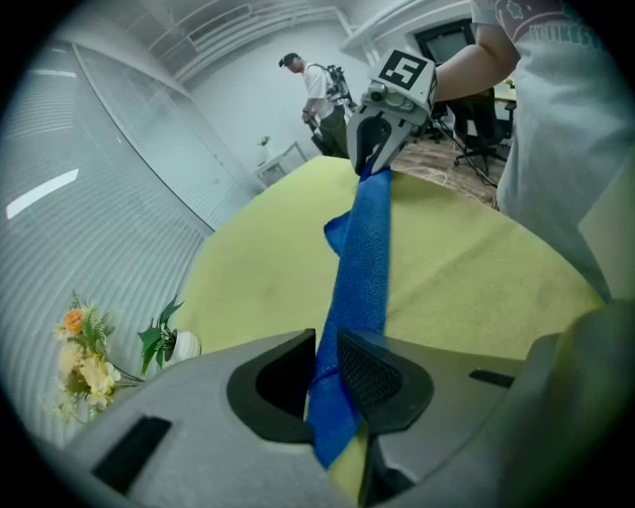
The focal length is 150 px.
Looking at this photo, would you say pixel x=332, y=159 is nearer to the camera than the towel at x=358, y=266? Write 1 for yes and 0 for no. 0
Looking at this photo, would you say pixel x=324, y=343 is nearer to the camera than pixel x=265, y=149? Write 1 for yes and 0 for no. 1
Looking at this photo, would you say pixel x=325, y=345 is nearer to the camera than pixel x=374, y=255? Write 1 for yes and 0 for no. 1
Looking at this photo, would you say pixel x=278, y=128 is nearer to the camera than pixel x=376, y=291? Write 1 for yes and 0 for no. 0
